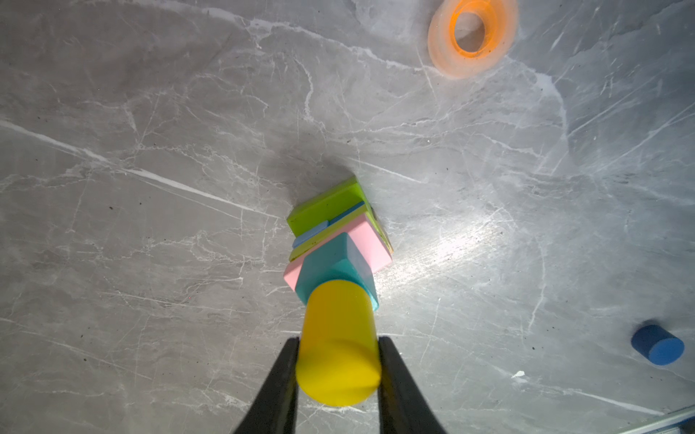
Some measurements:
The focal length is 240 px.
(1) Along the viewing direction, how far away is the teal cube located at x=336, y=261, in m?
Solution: 0.111 m
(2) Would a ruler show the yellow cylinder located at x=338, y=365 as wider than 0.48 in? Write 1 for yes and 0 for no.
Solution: 1
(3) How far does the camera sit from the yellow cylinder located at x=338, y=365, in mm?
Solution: 81 mm
